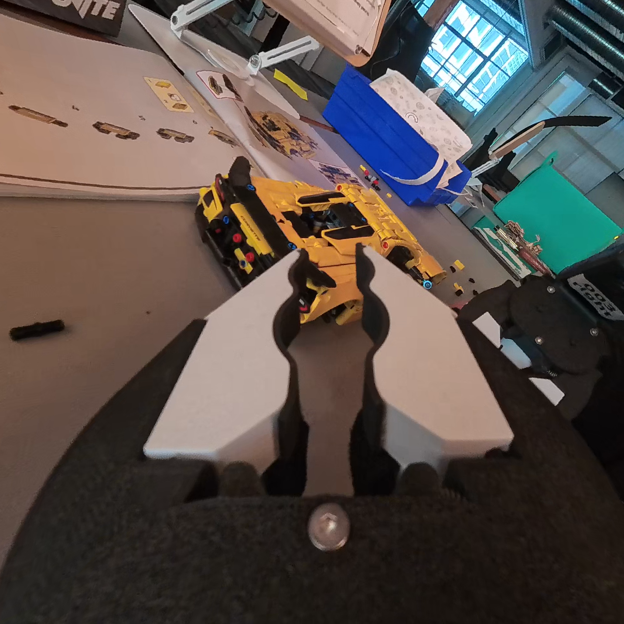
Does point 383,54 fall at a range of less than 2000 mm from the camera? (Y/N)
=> Y
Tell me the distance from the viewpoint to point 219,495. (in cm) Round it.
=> It's roughly 7 cm from the lens.
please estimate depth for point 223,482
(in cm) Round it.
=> I'd estimate 6 cm.
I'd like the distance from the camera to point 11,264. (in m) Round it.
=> I'd say 0.16 m.
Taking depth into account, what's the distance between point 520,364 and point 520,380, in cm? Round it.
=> Best guess: 21 cm.
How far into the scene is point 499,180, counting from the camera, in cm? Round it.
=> Looks like 365 cm.
